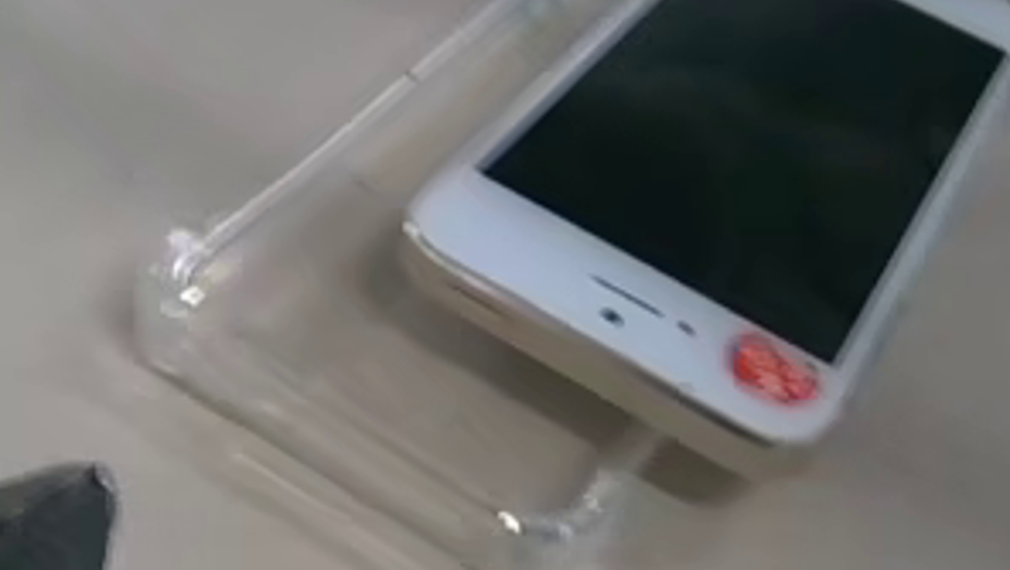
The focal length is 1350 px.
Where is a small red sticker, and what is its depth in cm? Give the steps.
Position in the image: (769, 370)
Endpoints: (731, 347), (812, 397)
Size in pixels = sqrt((812 - 731)**2 + (397 - 347)**2) = 95 px
Actual size ~ 1.1 cm
Depth = focal length * actual size / size in pixels = 1350 * 1.1 / 95 = 15.6 cm
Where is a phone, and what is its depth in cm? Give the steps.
Position in the image: (701, 216)
Endpoints: (568, 59), (918, 264)
Size in pixels = sqrt((918 - 568)**2 + (264 - 59)**2) = 406 px
Actual size ~ 5.6 cm
Depth = focal length * actual size / size in pixels = 1350 * 5.6 / 406 = 18.6 cm
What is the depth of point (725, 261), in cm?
16.9
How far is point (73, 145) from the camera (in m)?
0.167
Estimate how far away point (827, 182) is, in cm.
18.6
